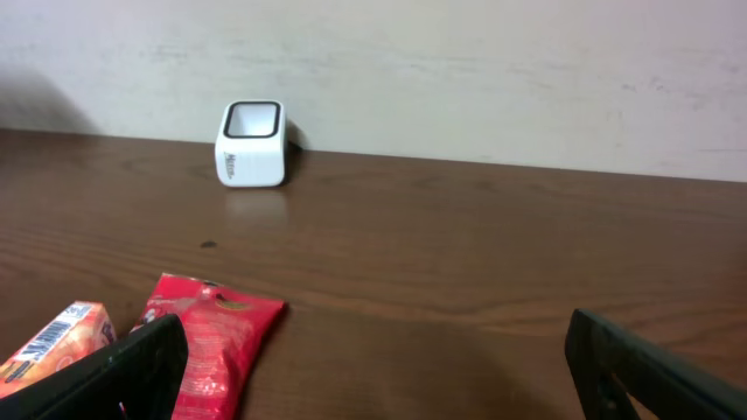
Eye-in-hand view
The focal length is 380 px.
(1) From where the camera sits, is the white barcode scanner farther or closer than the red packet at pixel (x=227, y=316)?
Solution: Farther.
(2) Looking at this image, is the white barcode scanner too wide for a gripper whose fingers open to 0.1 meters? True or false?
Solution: False.
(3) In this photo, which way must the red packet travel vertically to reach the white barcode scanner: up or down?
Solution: Up.
